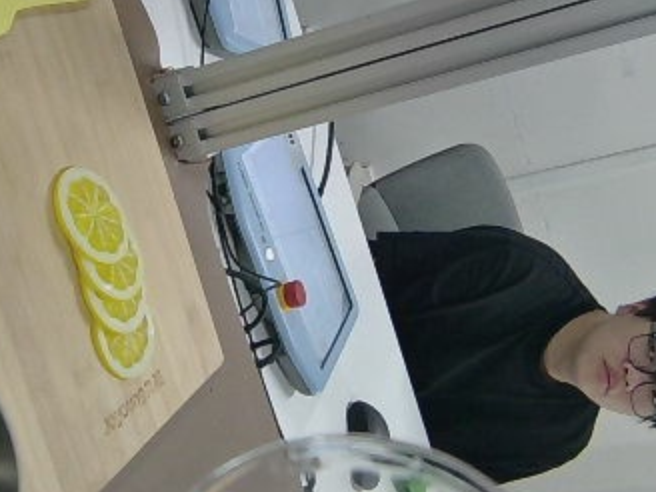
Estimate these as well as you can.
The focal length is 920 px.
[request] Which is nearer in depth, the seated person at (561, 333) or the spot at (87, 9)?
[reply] The spot at (87, 9)
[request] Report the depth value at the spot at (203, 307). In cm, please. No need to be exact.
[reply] 63 cm
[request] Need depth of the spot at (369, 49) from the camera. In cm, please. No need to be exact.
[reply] 60 cm
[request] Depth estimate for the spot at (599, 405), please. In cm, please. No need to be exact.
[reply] 153 cm
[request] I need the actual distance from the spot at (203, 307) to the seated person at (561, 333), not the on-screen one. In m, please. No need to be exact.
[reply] 1.04 m
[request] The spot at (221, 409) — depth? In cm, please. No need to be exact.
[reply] 66 cm
